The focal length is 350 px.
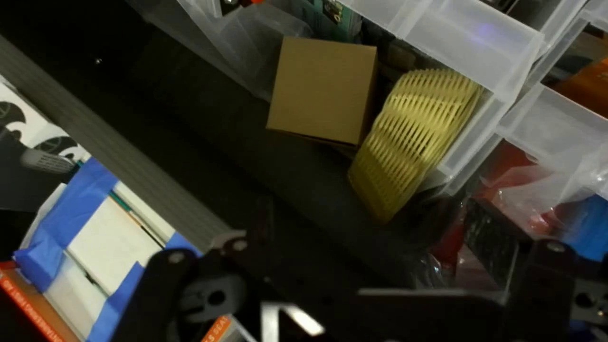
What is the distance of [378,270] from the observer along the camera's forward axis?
0.530m

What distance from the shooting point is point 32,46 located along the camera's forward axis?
0.337m

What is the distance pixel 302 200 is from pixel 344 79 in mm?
261

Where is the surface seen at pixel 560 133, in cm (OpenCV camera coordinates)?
(20.0, -3.0, 27.1)

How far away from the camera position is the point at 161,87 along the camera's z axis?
65.7 centimetres

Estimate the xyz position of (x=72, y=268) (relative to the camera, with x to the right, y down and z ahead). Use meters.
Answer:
(-0.233, 0.098, 0.350)

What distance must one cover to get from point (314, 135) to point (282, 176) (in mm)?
231

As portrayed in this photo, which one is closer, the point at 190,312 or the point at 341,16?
the point at 190,312

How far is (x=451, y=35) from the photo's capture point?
0.245 metres

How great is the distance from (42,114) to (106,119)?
0.047 m

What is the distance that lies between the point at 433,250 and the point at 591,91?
24.1 cm

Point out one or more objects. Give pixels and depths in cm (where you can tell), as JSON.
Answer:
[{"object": "blue spool", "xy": [591, 227], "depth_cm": 29.0}, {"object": "clear bin", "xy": [470, 43]}, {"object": "cardboard box", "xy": [322, 90], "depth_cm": 36.1}]

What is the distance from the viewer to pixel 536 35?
234 mm

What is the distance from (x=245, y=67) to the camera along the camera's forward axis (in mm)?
452

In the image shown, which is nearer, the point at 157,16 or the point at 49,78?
the point at 49,78

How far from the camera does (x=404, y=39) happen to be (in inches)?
9.88

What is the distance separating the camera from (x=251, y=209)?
313mm

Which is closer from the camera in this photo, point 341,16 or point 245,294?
point 245,294
